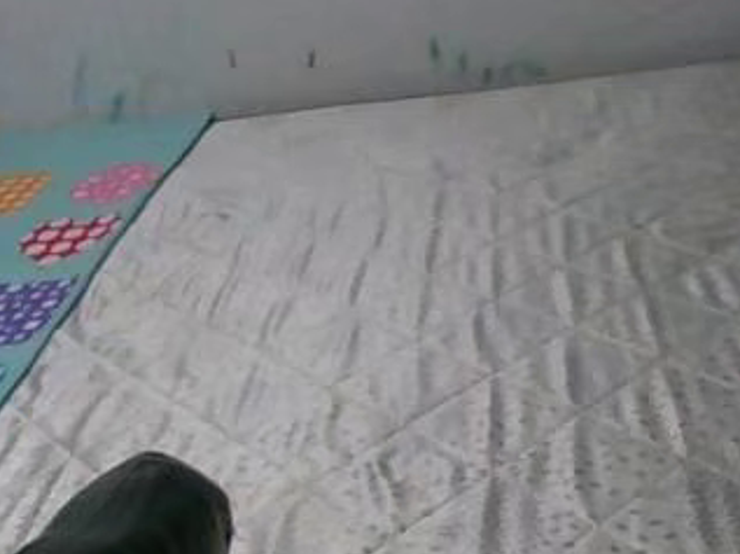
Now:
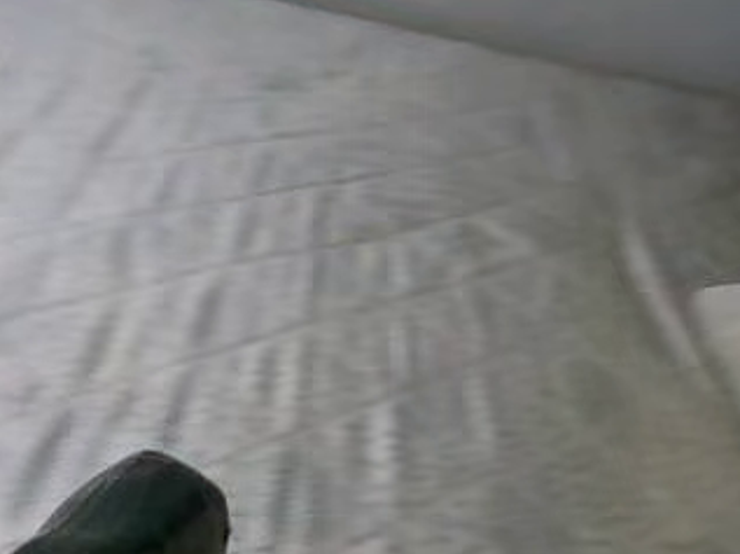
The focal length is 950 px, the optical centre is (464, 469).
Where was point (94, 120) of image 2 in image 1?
[416, 237]
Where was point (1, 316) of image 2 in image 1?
[411, 417]
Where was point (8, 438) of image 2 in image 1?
[456, 514]
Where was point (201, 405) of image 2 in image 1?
[602, 451]
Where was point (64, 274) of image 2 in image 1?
[445, 370]
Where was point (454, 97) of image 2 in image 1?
[711, 117]
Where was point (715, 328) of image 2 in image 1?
out of view
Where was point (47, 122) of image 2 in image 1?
[381, 250]
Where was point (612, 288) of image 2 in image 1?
out of view
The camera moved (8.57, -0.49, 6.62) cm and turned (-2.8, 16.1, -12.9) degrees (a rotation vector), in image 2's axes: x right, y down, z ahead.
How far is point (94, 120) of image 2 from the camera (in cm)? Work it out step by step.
Match in image 1: (416, 237)
Lens distortion: small
Corrected for the turn = (416, 237) rotated by (2.8, -16.1, 12.9) degrees = (200, 138)
Parallax in x = 200 - 94 = 106 px
Pixels from centre = 200 - 464 = -264 px
Depth = (focal length × move right - pixels from centre × move ahead) / parallax = (950 × 8.57 - (-264) × 6.62) / 106 = (8141.5 - (-1747.68)) / 106 = 9889.18 / 106 = 93.3 cm
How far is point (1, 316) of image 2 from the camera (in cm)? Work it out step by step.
Match in image 1: (411, 417)
Lens distortion: small
Corrected for the turn = (411, 417) rotated by (2.8, -16.1, 12.9) degrees = (153, 324)
Parallax in x = 153 - 1 = 152 px
Pixels from centre = 153 - 464 = -311 px
Depth = (focal length × move right - pixels from centre × move ahead) / parallax = (950 × 8.57 - (-311) × 6.62) / 152 = (8141.5 - (-2058.82)) / 152 = 10200.32 / 152 = 67.1 cm
